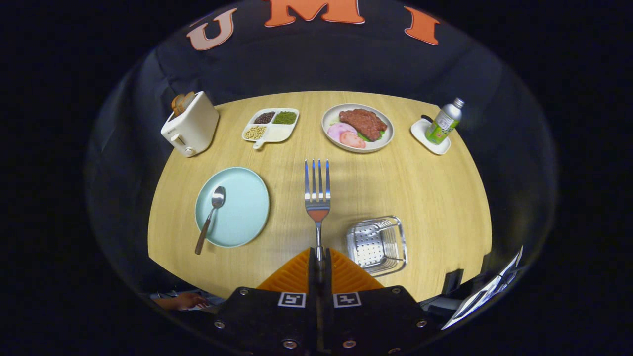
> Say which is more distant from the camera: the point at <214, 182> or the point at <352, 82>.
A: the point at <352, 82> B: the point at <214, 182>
A
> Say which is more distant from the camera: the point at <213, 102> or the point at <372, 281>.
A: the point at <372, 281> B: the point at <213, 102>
B
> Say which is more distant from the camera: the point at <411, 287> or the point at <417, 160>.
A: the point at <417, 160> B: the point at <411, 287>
A
